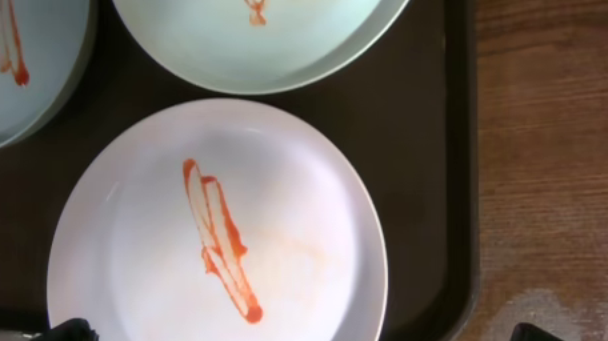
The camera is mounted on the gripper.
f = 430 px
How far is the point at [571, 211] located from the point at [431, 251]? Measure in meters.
0.071 m
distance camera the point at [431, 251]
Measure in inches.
8.9 in
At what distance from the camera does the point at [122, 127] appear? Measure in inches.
10.7 in
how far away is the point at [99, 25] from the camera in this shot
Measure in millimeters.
283 mm
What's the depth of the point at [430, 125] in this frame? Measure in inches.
9.2 in
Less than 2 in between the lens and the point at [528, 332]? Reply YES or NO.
NO
